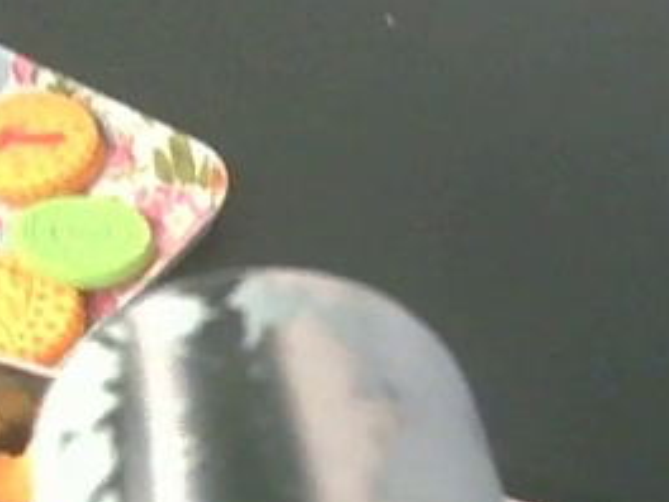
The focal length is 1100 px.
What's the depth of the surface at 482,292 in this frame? 0.379 m.
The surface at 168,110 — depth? 0.448 m.
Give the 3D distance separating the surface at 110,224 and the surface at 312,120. 0.091 m.
